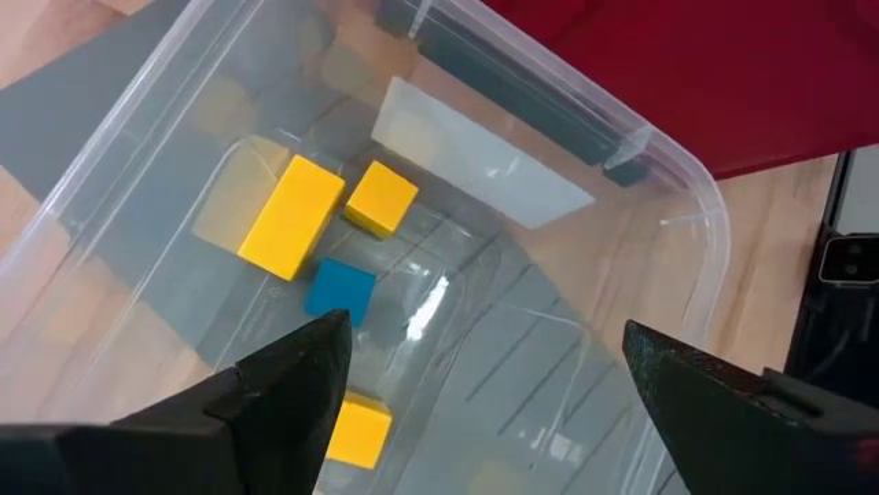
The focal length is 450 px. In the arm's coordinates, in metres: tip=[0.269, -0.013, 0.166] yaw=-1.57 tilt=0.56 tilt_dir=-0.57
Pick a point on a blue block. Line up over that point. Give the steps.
Blue block: at (344, 283)
Spot straight below the gripper: (371, 313)
Error right in the picture ≈ -0.018 m
Error up in the picture ≈ 0.017 m
Picture right, in the arm's axes = (cos(yaw), sin(yaw)) = (cos(-1.57), sin(-1.57)) = (0.001, -1.000)
Picture up, in the arm's axes = (-sin(yaw), cos(yaw)) = (1.000, 0.001)
Move = error right × picture right + error up × picture up = -0.018 × (0.001, -1.000) + 0.017 × (1.000, 0.001) = (0.017, 0.018) m
Goal = tip + move = (0.269, -0.013) + (0.017, 0.018) = (0.286, 0.005) m
Distance to move = √(0.017² + 0.018²) = 0.025 m
Already lined up (within 0.02 m)? 0.025 ≥ 0.02, so no
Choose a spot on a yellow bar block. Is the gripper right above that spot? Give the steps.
Yellow bar block: at (284, 233)
Spot straight below the gripper: (371, 313)
Error right in the picture ≈ -0.051 m
Error up in the picture ≈ 0.043 m
Picture right, in the arm's axes = (cos(yaw), sin(yaw)) = (cos(-1.57), sin(-1.57)) = (0.001, -1.000)
Picture up, in the arm's axes = (-sin(yaw), cos(yaw)) = (1.000, 0.001)
Move = error right × picture right + error up × picture up = -0.051 × (0.001, -1.000) + 0.043 × (1.000, 0.001) = (0.043, 0.051) m
Goal = tip + move = (0.269, -0.013) + (0.043, 0.051) = (0.312, 0.038) m
Distance to move = √(0.043² + 0.051²) = 0.067 m
Lined up (within 0.02 m)? 0.067 ≥ 0.02, so no
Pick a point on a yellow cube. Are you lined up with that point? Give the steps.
Yellow cube: at (382, 197)
Spot straight below the gripper: (371, 313)
Error right in the picture ≈ 0.000 m
Error up in the picture ≈ 0.065 m
Picture right, in the arm's axes = (cos(yaw), sin(yaw)) = (cos(-1.57), sin(-1.57)) = (0.001, -1.000)
Picture up, in the arm's axes = (-sin(yaw), cos(yaw)) = (1.000, 0.001)
Move = error right × picture right + error up × picture up = 0.000 × (0.001, -1.000) + 0.065 × (1.000, 0.001) = (0.065, 0.000) m
Goal = tip + move = (0.269, -0.013) + (0.065, 0.000) = (0.334, -0.013) m
Distance to move = √(0.065² + 0.000²) = 0.065 m
Lined up (within 0.02 m)? 0.065 ≥ 0.02, so no
